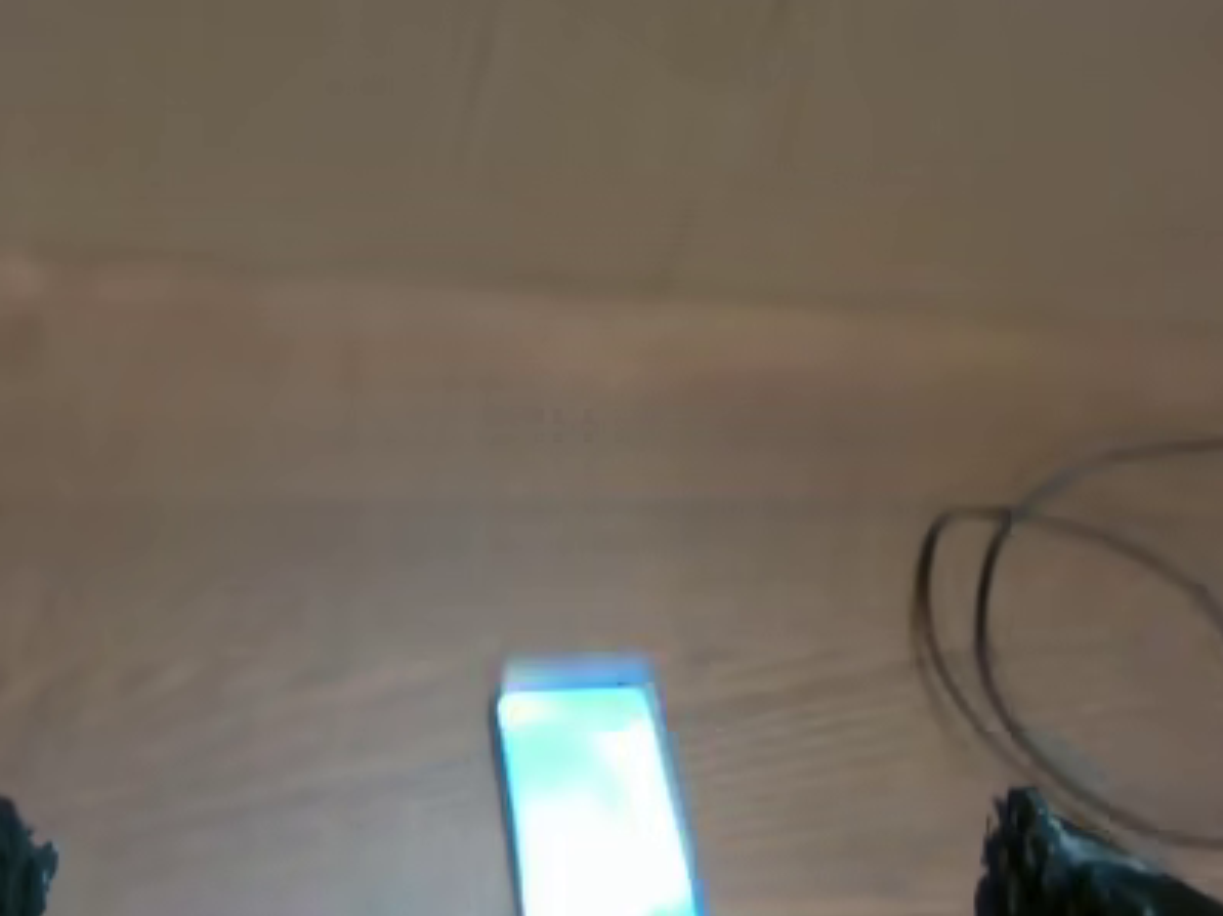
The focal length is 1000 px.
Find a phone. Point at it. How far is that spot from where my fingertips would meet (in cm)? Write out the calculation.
Where the fingertips would meet: pixel (512, 853), depth ≈ 9.5 cm
Phone: pixel (603, 871), depth ≈ 41.6 cm
Ahead = object depth - fingertip depth = 41.6 - 9.5 = 32.1 cm
Right of the fingertips ≈ 3.5 cm
Down from the fingertips ≈ 12.1 cm
Straight-line distance = √(ahead² + right² + down²) = √(32.1² + 3.5² + 12.1²) = 34.5 cm
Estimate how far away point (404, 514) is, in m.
0.508
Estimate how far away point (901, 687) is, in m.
0.512
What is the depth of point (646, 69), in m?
0.522
